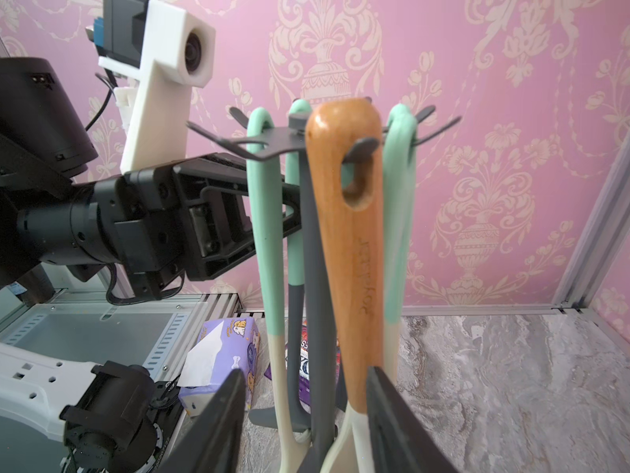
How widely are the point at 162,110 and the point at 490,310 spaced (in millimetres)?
637

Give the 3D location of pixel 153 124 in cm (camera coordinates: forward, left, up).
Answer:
(14.5, 9.2, 5.9)

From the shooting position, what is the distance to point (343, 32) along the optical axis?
380mm

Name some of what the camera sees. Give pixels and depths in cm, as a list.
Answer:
- corner post (616, 184): 45.8 cm

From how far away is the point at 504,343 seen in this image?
48.2cm

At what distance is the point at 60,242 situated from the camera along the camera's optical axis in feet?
0.55

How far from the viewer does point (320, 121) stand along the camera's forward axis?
0.07 m

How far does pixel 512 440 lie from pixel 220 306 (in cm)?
55.0

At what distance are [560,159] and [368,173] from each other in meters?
0.55

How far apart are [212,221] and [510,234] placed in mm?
571

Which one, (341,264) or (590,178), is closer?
(341,264)

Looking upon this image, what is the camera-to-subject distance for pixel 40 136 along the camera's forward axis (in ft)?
0.49

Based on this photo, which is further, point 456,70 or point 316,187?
point 456,70

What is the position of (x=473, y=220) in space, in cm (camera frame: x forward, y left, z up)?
(51.4, -29.7, 2.8)

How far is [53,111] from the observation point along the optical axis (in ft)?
0.50

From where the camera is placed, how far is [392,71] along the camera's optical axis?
401 millimetres

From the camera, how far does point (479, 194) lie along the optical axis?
48.8 centimetres

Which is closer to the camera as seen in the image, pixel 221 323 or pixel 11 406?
pixel 11 406
